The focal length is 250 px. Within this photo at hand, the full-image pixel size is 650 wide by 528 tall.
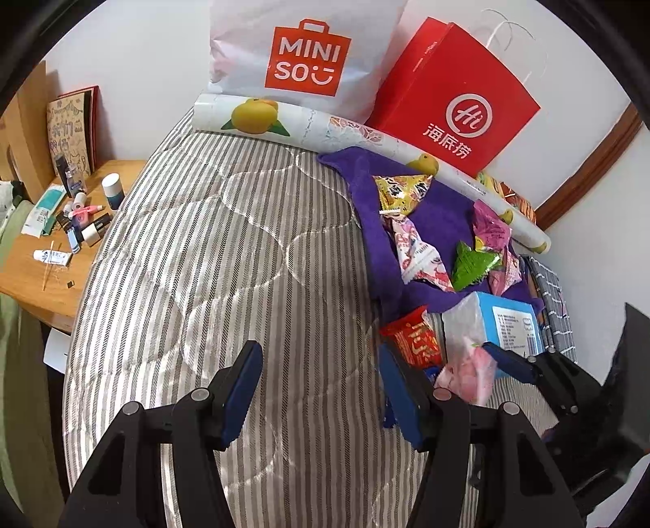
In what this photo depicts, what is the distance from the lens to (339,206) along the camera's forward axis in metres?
0.277

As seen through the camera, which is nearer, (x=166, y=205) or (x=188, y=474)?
(x=188, y=474)

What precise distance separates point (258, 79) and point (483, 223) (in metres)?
0.392

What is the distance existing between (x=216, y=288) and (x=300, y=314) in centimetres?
7.1

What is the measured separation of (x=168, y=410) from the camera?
0.222 ft

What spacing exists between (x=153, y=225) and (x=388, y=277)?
0.211m

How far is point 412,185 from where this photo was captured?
0.277 metres

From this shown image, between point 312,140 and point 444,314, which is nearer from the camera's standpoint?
point 444,314

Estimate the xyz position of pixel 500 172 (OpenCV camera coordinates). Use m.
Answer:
(0.477, -0.291, 0.488)

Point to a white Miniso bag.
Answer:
(300, 53)

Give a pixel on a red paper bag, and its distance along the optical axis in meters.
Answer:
[454, 101], 0.257 meters

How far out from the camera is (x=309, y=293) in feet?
0.697

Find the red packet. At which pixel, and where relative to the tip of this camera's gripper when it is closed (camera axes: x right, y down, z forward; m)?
[414, 337], offset (0.080, 0.013, 0.070)

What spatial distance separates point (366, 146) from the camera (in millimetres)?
289

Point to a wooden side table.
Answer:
[48,293]

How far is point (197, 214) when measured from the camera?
0.677ft

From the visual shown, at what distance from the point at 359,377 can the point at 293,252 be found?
12.4 centimetres

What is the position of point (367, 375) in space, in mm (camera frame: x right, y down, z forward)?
(39, 78, 195)

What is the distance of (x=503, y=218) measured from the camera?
0.394 metres

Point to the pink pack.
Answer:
[466,365]

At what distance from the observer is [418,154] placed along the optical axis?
30.6cm

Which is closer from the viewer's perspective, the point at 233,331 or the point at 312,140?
the point at 233,331
